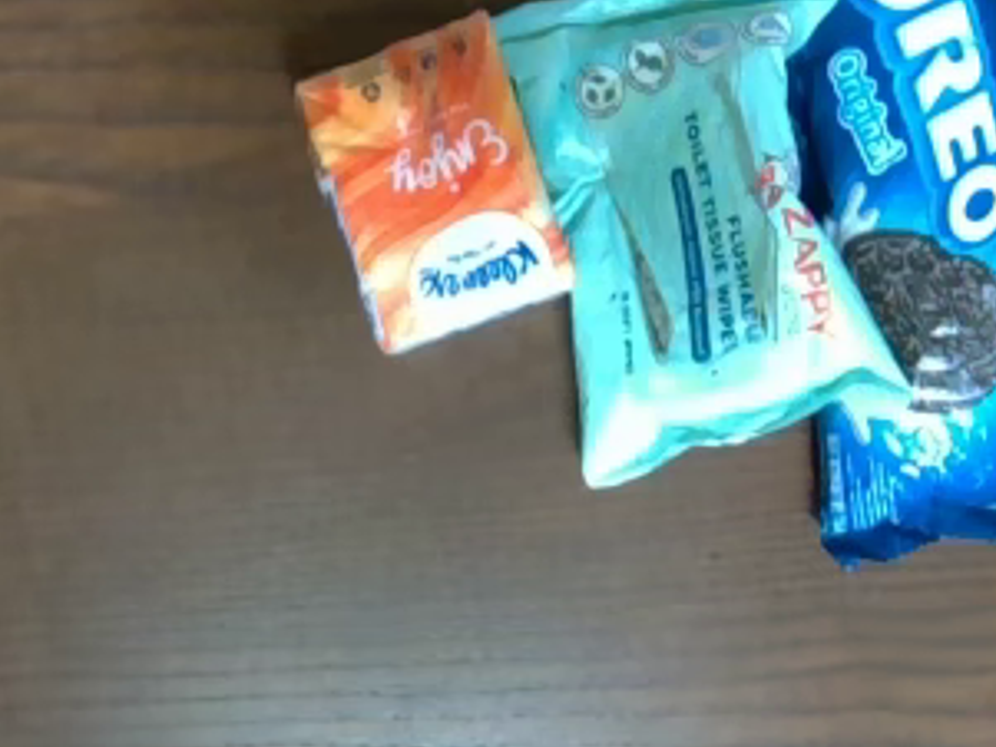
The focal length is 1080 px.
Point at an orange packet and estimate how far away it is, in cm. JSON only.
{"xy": [431, 176], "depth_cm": 27.1}
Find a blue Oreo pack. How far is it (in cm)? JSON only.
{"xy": [938, 464], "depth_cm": 26.6}
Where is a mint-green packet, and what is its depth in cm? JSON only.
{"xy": [723, 325], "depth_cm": 25.8}
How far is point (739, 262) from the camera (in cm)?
25.4
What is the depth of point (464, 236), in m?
0.270
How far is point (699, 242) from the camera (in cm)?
26.0
